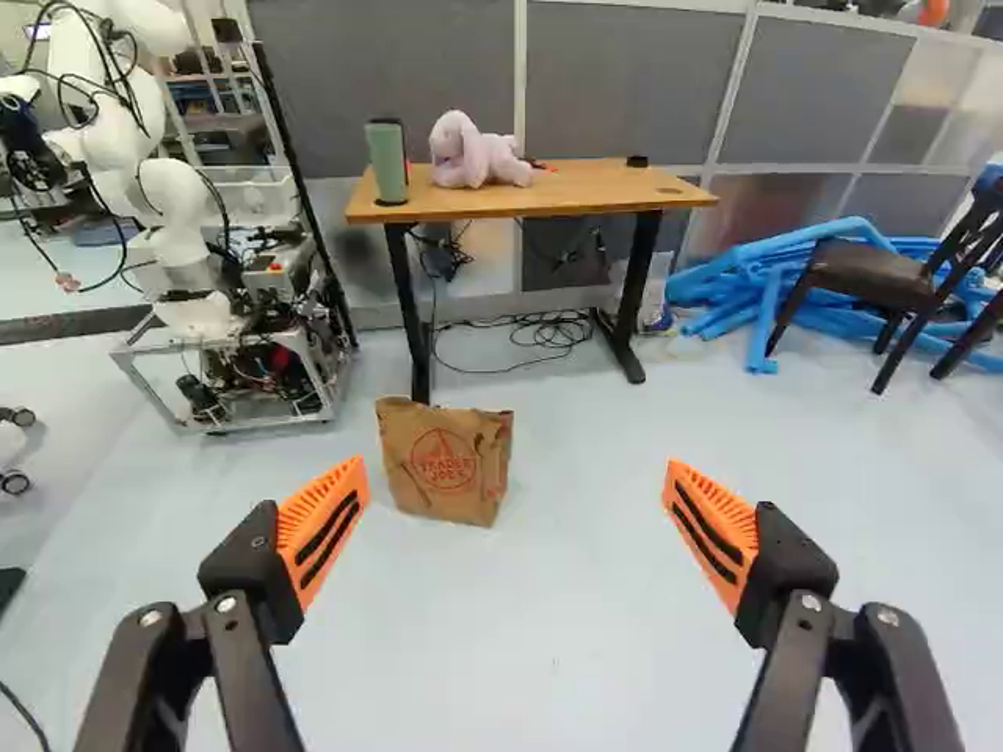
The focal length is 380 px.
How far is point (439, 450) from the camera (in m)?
1.010
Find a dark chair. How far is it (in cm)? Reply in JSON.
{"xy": [867, 279], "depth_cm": 133.8}
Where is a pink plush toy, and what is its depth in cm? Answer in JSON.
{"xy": [477, 154], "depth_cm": 107.5}
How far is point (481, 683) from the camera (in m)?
0.795
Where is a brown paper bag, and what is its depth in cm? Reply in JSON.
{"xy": [447, 461], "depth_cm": 101.8}
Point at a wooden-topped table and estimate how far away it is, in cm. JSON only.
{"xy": [588, 190], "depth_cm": 113.8}
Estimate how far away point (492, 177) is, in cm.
115.9
